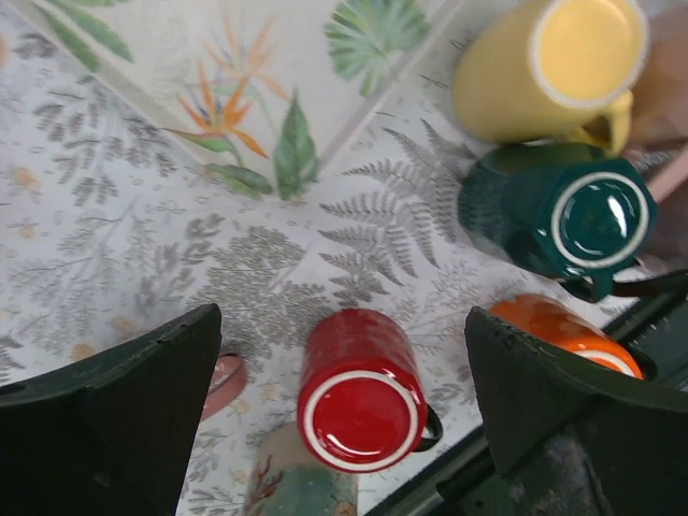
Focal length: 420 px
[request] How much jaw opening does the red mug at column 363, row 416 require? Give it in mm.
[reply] That'd be about 80 millimetres.
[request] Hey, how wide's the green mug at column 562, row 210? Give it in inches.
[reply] About 3 inches, judging by the image.
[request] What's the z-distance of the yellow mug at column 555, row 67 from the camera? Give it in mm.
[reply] The yellow mug at column 555, row 67 sits about 197 millimetres away.
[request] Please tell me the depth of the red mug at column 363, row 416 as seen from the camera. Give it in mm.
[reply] It's 256 millimetres away.
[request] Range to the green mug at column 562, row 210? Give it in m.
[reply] It's roughly 0.20 metres from the lens.
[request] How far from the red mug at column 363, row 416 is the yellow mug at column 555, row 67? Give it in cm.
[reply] About 22 centimetres apart.
